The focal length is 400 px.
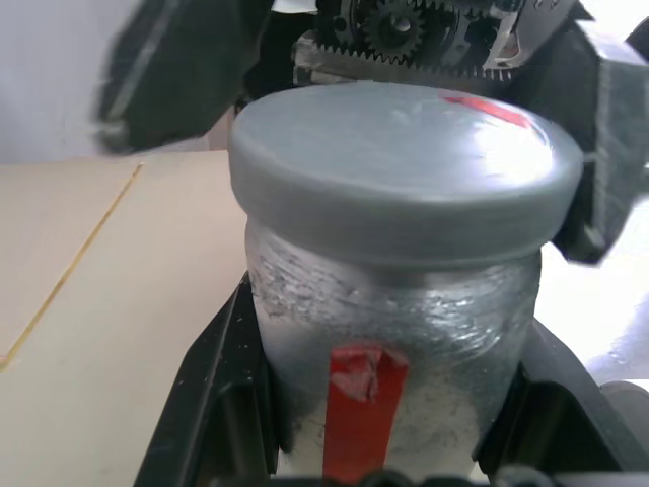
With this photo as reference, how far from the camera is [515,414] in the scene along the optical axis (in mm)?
62

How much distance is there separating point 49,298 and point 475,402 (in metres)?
0.380

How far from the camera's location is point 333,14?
0.299 ft

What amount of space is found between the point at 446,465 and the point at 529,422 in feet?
0.049

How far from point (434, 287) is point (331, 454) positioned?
3.3 cm

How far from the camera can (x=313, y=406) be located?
0.060m

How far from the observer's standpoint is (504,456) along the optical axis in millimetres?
65

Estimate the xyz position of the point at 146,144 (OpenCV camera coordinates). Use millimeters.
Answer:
(-29, -17, 66)

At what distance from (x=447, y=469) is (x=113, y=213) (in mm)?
478

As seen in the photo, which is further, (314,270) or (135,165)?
(135,165)

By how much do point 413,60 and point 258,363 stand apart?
0.076m

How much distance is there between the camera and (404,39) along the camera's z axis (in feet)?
0.301

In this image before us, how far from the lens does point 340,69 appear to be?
0.315ft

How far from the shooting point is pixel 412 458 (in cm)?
6.2

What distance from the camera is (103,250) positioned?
39.5 centimetres

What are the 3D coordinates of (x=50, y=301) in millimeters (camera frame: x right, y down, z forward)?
(-233, 48, 334)

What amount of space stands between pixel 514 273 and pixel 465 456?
33 millimetres

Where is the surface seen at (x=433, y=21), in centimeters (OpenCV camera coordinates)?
(2.4, -5.0, 8.9)

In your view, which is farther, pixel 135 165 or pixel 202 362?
pixel 135 165

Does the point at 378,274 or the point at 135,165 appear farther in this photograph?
the point at 135,165

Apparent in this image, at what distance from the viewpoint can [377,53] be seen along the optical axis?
0.094 m
